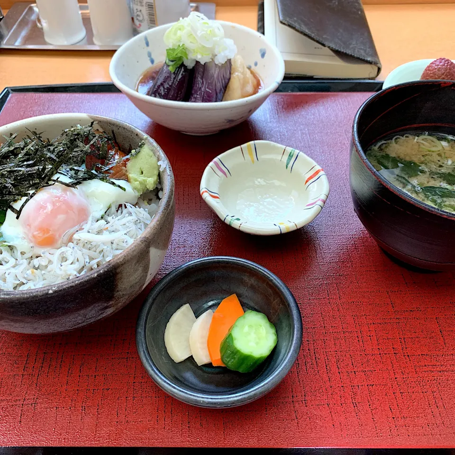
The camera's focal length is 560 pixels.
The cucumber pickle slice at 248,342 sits 30.2 cm from the camera.
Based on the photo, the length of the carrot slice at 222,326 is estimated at 4.2 cm.
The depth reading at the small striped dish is 40.4 cm.
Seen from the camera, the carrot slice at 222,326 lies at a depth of 31.9 cm.
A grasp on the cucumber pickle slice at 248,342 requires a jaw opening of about 2.5 cm.
